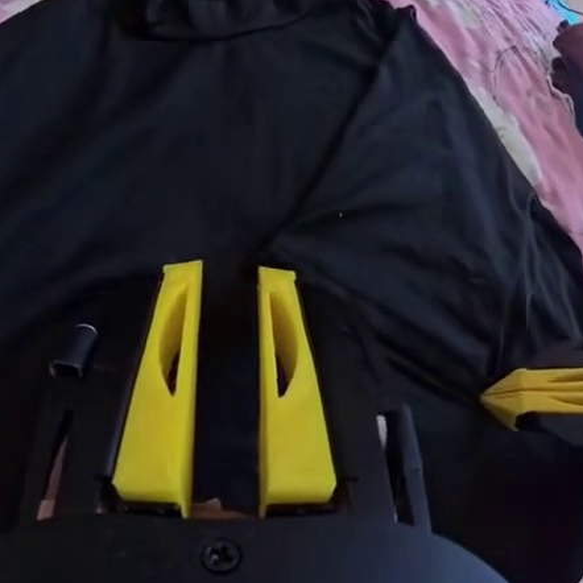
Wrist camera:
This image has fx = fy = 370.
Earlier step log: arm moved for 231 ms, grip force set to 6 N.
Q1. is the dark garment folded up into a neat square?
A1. No, it's spread out rather than folded into a square.

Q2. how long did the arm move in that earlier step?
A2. It moved for 231 ms.

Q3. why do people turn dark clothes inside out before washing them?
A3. It cuts down rubbing on the outer side, so the colour fades more slowly.

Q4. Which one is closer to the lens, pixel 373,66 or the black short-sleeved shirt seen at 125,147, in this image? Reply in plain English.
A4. The black short-sleeved shirt seen at 125,147 is the nearer one.

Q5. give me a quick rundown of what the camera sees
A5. A black garment is laid out over a pink patterned cloth, filling most of the view. A gripper with two yellow fingers reaches in from the bottom, and another yellow gripper tip comes in from the right edge.

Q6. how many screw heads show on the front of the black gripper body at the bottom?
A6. There is one screw head showing.

